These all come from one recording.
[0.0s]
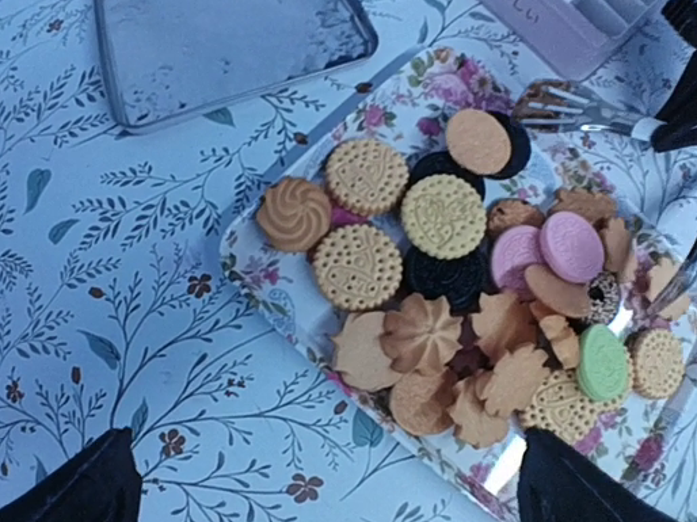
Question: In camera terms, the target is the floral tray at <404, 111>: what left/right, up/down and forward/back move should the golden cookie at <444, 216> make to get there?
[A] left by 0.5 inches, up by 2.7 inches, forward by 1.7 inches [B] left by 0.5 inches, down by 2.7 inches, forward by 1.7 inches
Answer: [A]

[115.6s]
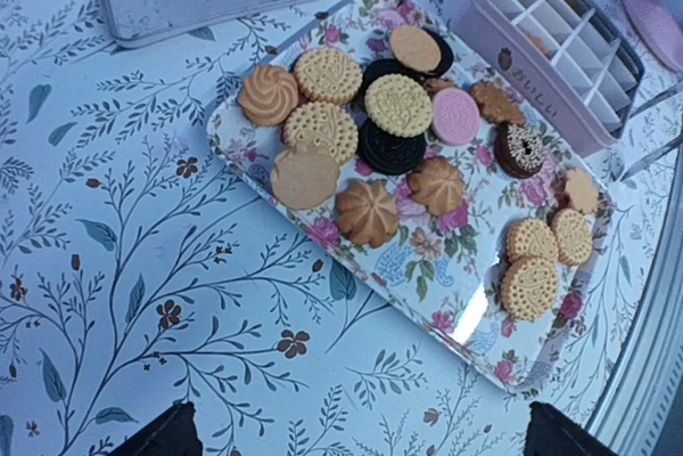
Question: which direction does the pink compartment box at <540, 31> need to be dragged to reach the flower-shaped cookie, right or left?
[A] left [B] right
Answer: [A]

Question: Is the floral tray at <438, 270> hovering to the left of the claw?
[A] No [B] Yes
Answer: [A]

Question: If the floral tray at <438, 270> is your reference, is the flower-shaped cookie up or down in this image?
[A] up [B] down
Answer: [A]

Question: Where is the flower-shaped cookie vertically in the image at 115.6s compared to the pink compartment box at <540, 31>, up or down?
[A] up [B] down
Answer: [B]

